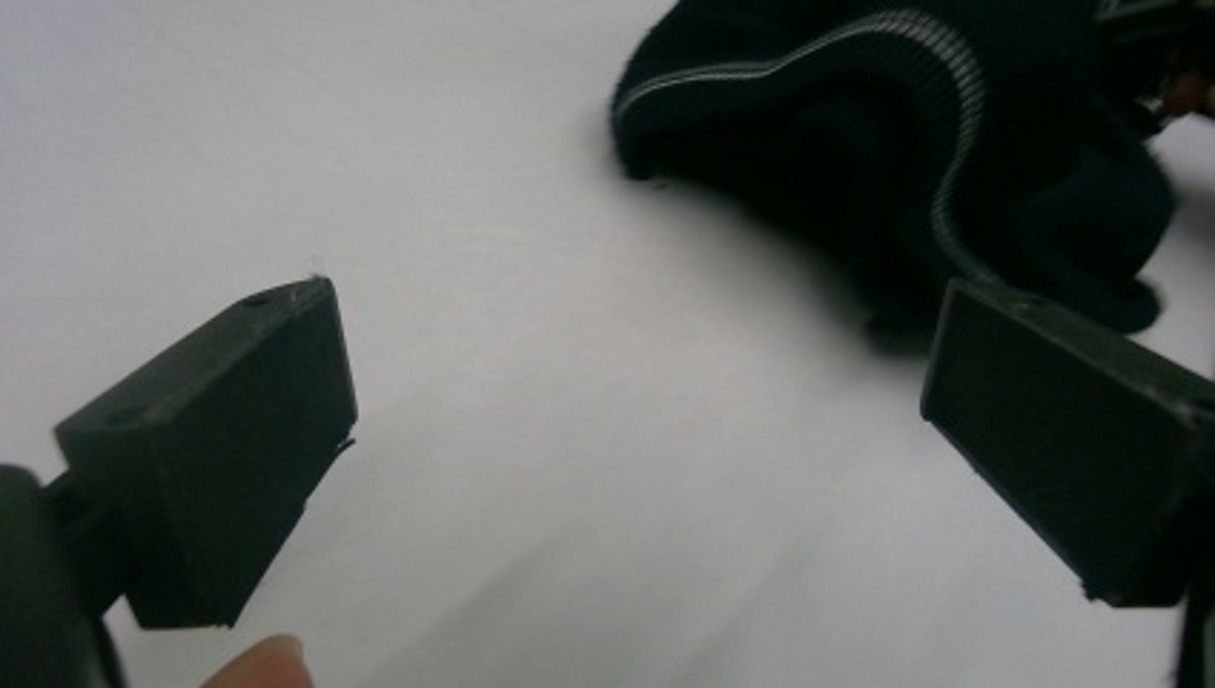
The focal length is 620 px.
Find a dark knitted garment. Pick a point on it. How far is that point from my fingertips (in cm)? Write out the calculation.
Where the fingertips would meet: at (635, 317), depth ≈ 10.8 cm
Dark knitted garment: at (909, 127), depth ≈ 17.3 cm
Ahead = object depth − fingertip depth = 17.3 − 10.8 = 6.5 cm
Right of the fingertips ≈ 8.0 cm
Down from the fingertips ≈ -5.6 cm
Distance = √(ahead² + right² + down²) = √(6.5² + 8.0² + (-5.6)²) = 11.7 cm
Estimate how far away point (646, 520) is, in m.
0.14
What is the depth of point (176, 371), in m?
0.06
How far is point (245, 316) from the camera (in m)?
0.08
